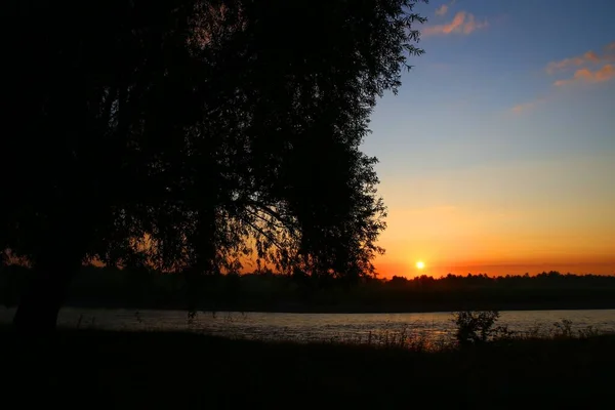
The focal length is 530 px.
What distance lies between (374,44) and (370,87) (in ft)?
4.82

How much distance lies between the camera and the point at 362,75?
640 inches

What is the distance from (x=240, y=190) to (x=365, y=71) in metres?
5.18

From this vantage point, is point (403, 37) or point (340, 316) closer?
point (403, 37)

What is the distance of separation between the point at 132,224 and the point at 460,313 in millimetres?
12089

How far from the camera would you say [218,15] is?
14820mm

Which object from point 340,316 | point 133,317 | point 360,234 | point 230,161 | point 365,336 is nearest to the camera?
point 230,161

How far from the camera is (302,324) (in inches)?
1836

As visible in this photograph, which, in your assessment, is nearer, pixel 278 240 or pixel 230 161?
pixel 230 161

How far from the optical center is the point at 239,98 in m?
14.5

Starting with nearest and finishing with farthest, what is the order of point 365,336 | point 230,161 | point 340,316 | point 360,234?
point 230,161
point 360,234
point 365,336
point 340,316

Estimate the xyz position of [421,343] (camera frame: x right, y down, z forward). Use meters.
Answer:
(3.68, 4.47, 17.14)

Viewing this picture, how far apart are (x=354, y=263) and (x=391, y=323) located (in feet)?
114

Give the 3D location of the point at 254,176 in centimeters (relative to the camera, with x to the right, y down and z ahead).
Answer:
(-146, -78, 1469)

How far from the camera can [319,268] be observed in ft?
58.1

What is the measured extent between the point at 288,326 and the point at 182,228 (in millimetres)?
28283

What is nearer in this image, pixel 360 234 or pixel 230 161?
pixel 230 161

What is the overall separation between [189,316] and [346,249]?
6.91 m

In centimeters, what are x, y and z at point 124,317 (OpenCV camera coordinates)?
(-1792, 1099, 5216)

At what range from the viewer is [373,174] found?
18281 mm

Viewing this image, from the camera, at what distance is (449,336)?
30.4 metres

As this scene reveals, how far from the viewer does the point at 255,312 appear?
7262cm

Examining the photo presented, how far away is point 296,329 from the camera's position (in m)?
38.8
